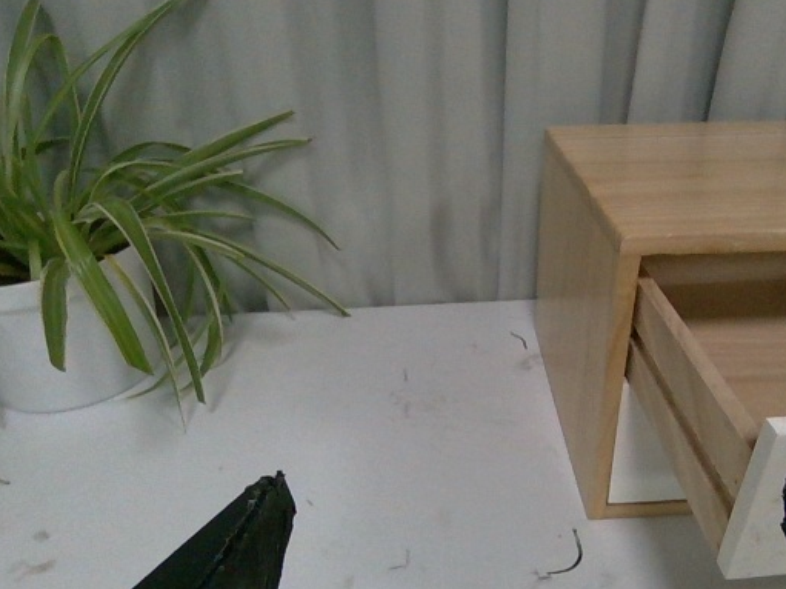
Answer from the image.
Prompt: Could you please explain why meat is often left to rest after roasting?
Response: Resting helps the meat keep more of its juices when it is cut.

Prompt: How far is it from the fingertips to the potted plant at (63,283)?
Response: 44.8 cm

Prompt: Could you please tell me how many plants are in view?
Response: There is one plant in view.

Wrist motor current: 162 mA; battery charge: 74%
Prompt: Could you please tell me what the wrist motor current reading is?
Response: The wrist motor current is 162 mA.

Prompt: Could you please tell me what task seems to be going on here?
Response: Opening or closing a drawer

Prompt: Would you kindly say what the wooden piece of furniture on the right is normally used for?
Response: Storing small items

